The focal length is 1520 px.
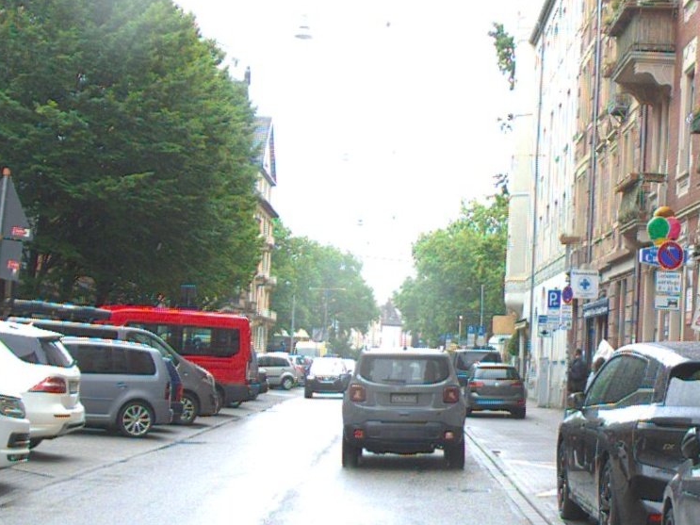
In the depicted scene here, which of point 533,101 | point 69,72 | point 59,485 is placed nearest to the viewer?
point 59,485

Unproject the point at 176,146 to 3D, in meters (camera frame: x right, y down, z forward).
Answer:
(-4.63, -2.94, 41.29)

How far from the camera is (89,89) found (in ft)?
132

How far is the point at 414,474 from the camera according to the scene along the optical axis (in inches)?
797

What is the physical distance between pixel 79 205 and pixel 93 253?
203cm

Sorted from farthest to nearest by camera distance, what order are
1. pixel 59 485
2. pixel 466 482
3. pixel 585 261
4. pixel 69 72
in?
1. pixel 585 261
2. pixel 69 72
3. pixel 466 482
4. pixel 59 485

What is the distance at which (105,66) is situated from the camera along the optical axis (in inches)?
1602

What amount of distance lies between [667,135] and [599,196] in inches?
446

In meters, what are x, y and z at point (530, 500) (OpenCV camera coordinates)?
(2.02, 2.52, 16.74)

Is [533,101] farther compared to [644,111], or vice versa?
[533,101]

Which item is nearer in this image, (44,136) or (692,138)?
(692,138)

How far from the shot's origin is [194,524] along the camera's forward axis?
13775 millimetres

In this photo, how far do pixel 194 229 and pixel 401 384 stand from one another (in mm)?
24922

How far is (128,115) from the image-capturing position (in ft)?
133

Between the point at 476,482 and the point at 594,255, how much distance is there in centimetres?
2729

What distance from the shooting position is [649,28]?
33434 millimetres

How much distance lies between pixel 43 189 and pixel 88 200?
6.74ft

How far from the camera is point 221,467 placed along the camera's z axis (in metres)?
20.6

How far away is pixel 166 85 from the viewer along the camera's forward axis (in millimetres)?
42189

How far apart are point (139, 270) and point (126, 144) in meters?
5.57

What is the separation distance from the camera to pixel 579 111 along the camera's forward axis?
5023 cm

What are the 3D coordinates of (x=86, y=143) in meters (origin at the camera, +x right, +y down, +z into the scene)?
(-6.84, -2.92, 40.23)

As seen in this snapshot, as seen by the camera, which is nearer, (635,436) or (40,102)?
(635,436)
